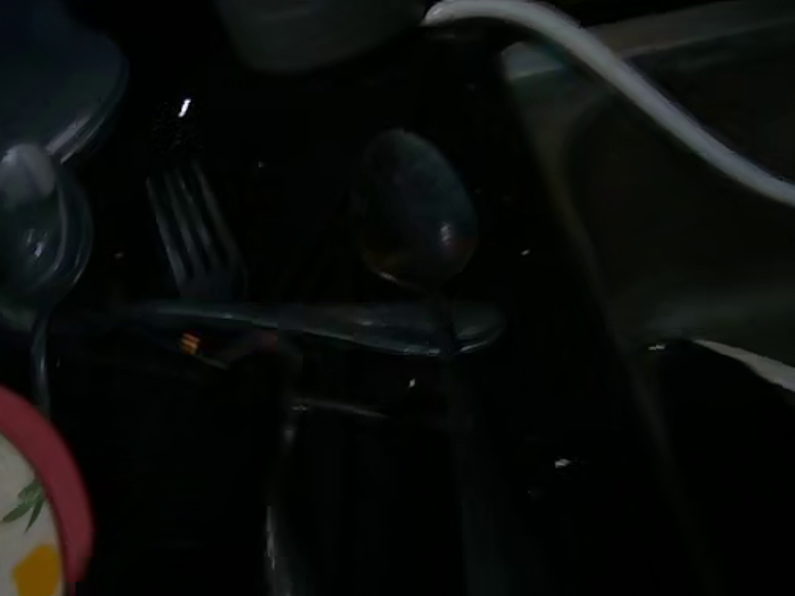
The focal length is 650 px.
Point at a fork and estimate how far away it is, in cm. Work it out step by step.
Position in the image: (202, 254)
Edge pixels: (162, 245), (227, 223)
Size in pixels = sqrt((227 - 162)**2 + (245 - 223)**2) = 69 px
True size ~ 2.2 cm
Distance = focal length * true size / size in pixels = 650 * 2.2 / 69 = 20.7 cm
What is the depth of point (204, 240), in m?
0.214
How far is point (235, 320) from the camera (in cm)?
18.5
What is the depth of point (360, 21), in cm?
29.2
